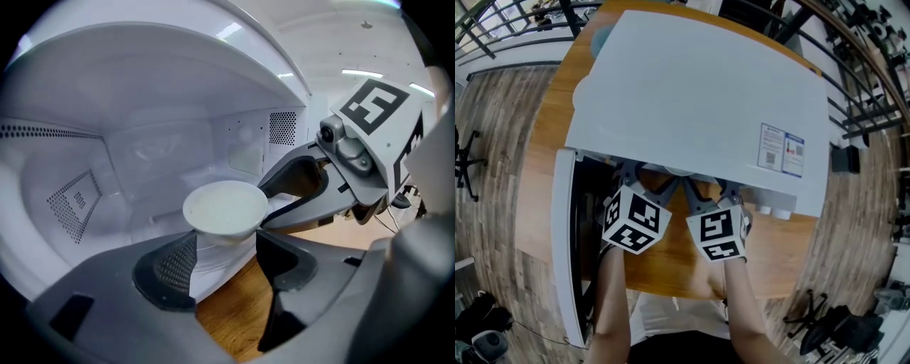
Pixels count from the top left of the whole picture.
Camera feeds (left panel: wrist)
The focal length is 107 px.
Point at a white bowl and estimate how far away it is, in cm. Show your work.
Location: (226, 208)
Edge pixels: (182, 205), (263, 218)
Size in the image = √((263 − 182)² + (218 − 205)²) = 82 px
Real size ≈ 8.4 cm
Distance = focal length × real size / size in the image = 107 × 8.4 / 82 = 11.0 cm
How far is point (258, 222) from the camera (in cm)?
9.7
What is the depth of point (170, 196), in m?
0.23
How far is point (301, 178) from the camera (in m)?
0.13
